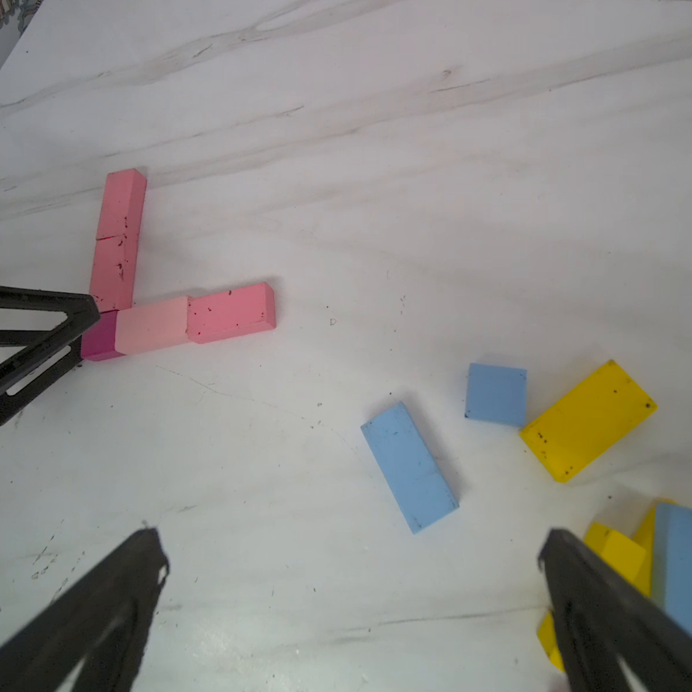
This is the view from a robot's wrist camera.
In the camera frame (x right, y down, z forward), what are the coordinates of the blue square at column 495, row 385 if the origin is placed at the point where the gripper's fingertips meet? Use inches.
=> (3.2, -0.9, 4.9)
